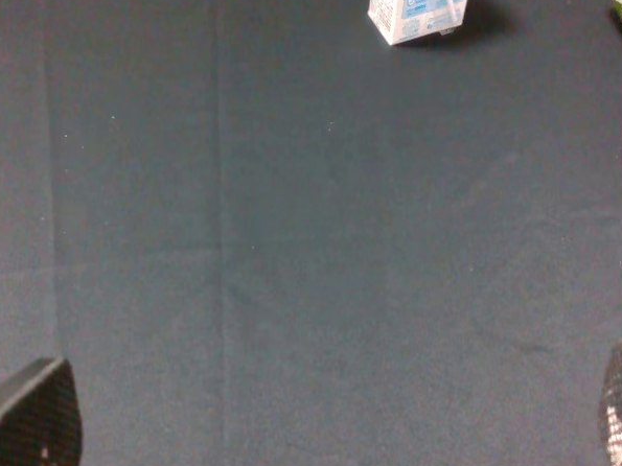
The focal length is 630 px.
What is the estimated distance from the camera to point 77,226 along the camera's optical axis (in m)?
0.418

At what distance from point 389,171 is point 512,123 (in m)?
0.100

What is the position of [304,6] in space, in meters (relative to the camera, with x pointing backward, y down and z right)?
(-0.524, -0.185, -0.005)

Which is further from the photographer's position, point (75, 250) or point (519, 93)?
point (519, 93)

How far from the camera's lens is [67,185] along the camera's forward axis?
1.427 feet

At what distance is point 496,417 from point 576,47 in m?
0.305

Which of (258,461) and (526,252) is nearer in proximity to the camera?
(258,461)

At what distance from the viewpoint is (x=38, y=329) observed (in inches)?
15.00

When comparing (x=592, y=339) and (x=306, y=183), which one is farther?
(x=306, y=183)

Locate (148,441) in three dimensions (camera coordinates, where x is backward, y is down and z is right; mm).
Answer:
(-346, 113, -88)

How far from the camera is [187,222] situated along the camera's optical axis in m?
0.419

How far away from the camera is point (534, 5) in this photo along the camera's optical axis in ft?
1.719

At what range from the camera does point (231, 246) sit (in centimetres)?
41.0

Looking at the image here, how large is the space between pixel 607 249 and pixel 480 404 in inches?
5.35

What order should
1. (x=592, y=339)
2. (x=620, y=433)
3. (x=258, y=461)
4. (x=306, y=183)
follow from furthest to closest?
(x=306, y=183) > (x=592, y=339) > (x=258, y=461) > (x=620, y=433)

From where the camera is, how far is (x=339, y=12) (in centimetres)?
52.0

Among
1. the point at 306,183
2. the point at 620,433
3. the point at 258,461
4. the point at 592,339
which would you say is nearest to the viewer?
the point at 620,433

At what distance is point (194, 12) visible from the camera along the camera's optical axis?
52.0 centimetres

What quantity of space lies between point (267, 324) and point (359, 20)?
0.889 feet

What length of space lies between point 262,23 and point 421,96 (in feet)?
0.472

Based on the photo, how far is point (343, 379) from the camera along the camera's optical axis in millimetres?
363

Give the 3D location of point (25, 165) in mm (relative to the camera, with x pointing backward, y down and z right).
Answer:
(-444, -47, -198)

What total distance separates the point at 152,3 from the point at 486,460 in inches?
16.69
